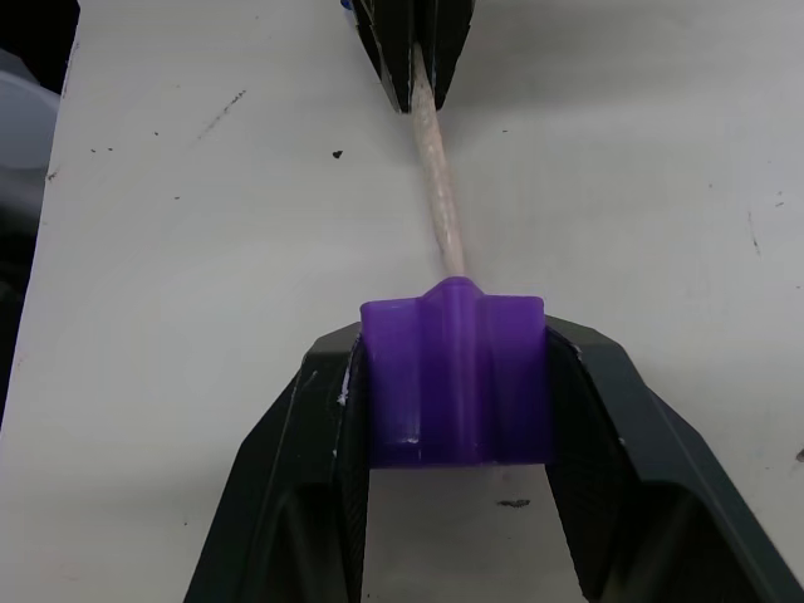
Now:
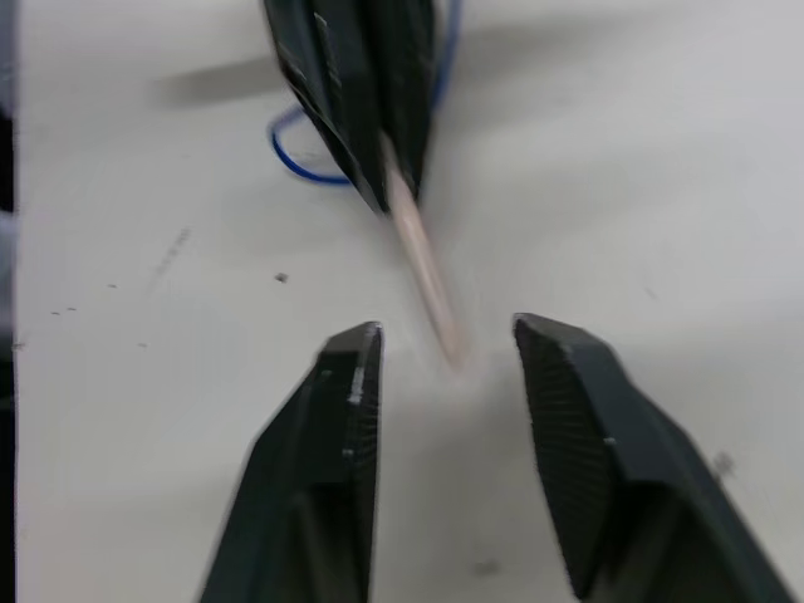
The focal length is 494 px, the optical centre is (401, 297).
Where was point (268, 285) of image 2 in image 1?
[323, 156]
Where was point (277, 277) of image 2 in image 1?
[333, 151]
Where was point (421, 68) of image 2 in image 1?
moved
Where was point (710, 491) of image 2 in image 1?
on the gripper
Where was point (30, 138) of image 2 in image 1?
out of view
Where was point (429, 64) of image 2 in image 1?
out of view
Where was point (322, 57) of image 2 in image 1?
out of view
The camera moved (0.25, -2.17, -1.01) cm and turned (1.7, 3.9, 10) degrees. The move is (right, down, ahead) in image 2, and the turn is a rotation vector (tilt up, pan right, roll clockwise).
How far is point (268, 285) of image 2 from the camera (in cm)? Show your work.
In image 1: (323, 156)
Lens distortion: small
Without the rotation = (323, 156) rotated by (-1.7, -3.9, -10) degrees = (267, 188)
Shift in y = 188 − 285 = -97 px
Pixels from centre = 188 − 297 = -109 px
Depth = (focal length × move down − pixels from centre × move ahead) ÷ shift = (494 × (-2.17) − (-109) × (-1.01)) ÷ (-97) = (-1071.98 − 110.09) ÷ (-97) = -1182.07 ÷ (-97) = 12.2 cm
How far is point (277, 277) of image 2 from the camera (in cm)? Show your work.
In image 1: (333, 151)
Lens distortion: small
Without the rotation = (333, 151) rotated by (-1.7, -3.9, -10) degrees = (276, 182)
Shift in y = 182 − 277 = -95 px
Pixels from centre = 182 − 297 = -115 px
Depth = (focal length × move down − pixels from centre × move ahead) ÷ shift = (494 × (-2.17) − (-115) × (-1.01)) ÷ (-95) = (-1071.98 − 116.15) ÷ (-95) = -1188.13 ÷ (-95) = 12.5 cm
